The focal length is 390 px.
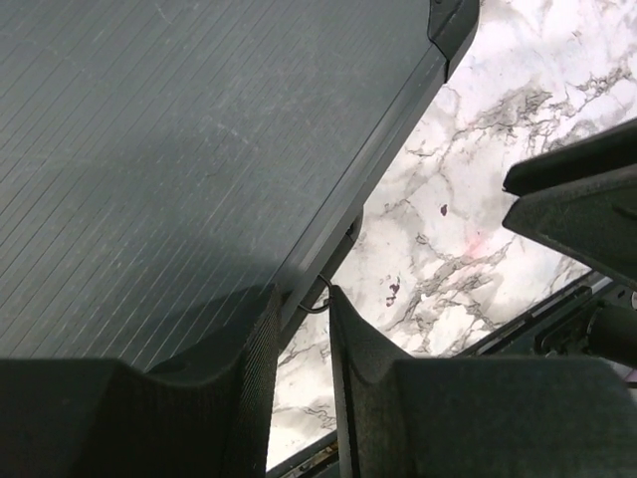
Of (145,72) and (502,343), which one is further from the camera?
(502,343)

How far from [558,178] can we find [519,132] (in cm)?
21.0

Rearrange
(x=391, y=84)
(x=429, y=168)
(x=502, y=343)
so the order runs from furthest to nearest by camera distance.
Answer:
1. (x=502, y=343)
2. (x=429, y=168)
3. (x=391, y=84)

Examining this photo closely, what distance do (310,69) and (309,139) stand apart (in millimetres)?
27

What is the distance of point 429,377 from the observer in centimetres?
3.3

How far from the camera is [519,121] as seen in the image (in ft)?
1.180

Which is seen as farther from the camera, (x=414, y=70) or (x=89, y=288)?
(x=414, y=70)

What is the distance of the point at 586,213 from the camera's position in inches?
5.51

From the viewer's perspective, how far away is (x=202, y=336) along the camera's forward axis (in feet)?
0.485

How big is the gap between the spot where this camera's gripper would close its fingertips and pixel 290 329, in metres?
0.110

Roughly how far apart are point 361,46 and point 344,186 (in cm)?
5.8

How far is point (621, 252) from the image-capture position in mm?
141

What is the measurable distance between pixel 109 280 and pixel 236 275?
0.043 m

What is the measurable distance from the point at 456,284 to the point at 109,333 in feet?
0.961

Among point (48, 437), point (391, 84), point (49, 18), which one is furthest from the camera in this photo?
point (391, 84)

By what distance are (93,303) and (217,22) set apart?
105mm

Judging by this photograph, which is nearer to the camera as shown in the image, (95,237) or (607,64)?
(95,237)

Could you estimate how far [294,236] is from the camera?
0.525 ft

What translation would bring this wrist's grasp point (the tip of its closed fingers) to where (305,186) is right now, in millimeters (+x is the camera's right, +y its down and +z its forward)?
(0, -42, 10)

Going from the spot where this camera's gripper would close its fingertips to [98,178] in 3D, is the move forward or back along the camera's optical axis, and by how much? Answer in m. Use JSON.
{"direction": "back", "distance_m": 0.025}

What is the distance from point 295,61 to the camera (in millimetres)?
149

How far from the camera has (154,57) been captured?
0.126 metres

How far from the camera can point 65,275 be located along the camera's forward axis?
0.407ft

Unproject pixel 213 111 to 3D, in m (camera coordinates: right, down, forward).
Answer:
(-0.038, -0.047, 0.138)

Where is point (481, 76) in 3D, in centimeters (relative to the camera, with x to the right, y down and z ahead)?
(13.6, -14.3, 32.9)

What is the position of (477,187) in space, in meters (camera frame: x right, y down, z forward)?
(0.139, -0.050, 0.347)

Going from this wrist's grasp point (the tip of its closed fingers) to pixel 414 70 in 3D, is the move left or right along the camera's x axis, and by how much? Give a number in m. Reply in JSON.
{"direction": "right", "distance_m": 0.049}
